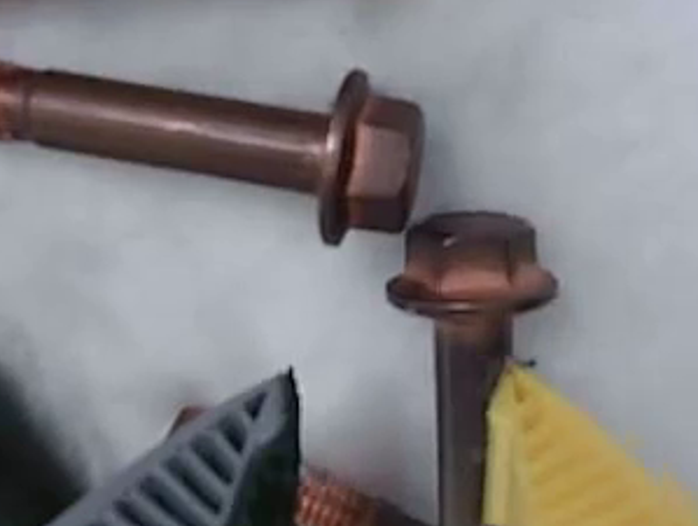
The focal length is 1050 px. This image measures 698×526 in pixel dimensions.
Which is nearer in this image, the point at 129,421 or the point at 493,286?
the point at 493,286

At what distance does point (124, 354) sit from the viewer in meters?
0.15

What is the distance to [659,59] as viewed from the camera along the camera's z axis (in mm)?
128

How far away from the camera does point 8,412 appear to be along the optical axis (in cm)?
15.0

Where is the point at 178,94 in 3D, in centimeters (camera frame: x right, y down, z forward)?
(-2.1, -2.0, 12.8)

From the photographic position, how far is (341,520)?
14.7cm

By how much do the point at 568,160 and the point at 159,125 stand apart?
0.05 meters

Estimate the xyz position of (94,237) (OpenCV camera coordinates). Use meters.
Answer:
(-0.034, -0.004, 0.143)

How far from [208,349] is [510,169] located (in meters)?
0.05

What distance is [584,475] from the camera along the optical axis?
110mm

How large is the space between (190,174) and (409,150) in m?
0.03

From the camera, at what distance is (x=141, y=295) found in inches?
5.73

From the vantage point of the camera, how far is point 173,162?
0.420 feet

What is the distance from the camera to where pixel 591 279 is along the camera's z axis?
0.14m

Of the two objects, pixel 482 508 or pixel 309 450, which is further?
pixel 309 450

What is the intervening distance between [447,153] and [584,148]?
17mm

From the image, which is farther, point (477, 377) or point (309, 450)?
point (309, 450)

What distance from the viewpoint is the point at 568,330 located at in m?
0.14

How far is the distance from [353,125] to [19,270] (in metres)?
0.05

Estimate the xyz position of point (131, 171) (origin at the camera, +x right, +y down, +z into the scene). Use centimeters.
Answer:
(-2.9, -1.2, 13.9)

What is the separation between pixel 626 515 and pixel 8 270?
8.8 centimetres
